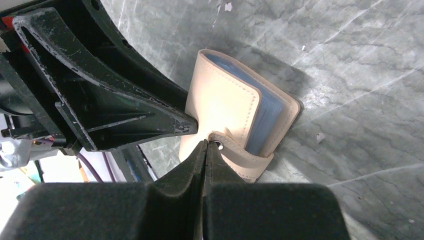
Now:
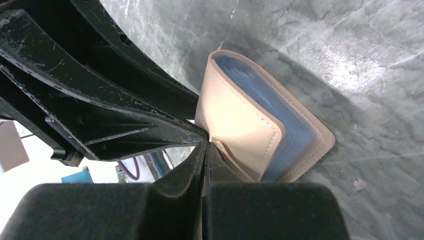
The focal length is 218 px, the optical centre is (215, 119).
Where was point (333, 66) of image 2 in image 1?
[290, 49]
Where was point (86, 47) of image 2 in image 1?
[93, 48]
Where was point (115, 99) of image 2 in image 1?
[120, 86]
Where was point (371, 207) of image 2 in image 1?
[331, 154]
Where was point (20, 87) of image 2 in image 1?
[42, 68]
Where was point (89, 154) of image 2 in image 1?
[89, 143]
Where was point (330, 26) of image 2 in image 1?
[285, 21]
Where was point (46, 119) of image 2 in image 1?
[56, 104]
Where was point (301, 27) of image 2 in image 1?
[266, 25]
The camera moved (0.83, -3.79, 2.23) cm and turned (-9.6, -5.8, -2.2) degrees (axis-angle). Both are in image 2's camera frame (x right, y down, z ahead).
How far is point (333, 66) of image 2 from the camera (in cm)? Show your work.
Match in image 1: (290, 49)
Lens distortion: small
Corrected for the turn = (290, 49) rotated by (9.6, 5.8, 2.2) degrees = (326, 6)
Disparity in y = 6 - 66 = -60 px
Pixels from centre = 6 - 119 = -113 px
Depth = (focal length · move down - pixels from centre · move ahead) / disparity = (218 · (-3.79) - (-113) · 2.23) / (-60) = (-826.22 - (-251.99)) / (-60) = -574.23 / (-60) = 9.6 cm
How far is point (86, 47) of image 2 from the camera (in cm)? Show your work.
Match in image 1: (93, 48)
Lens distortion: small
Corrected for the turn = (93, 48) rotated by (9.6, 5.8, 2.2) degrees = (117, 5)
Disparity in y = 5 - 47 = -42 px
Pixels from centre = 5 - 119 = -114 px
Depth = (focal length · move down - pixels from centre · move ahead) / disparity = (218 · (-3.79) - (-114) · 2.23) / (-42) = (-826.22 - (-254.22)) / (-42) = -572 / (-42) = 13.6 cm
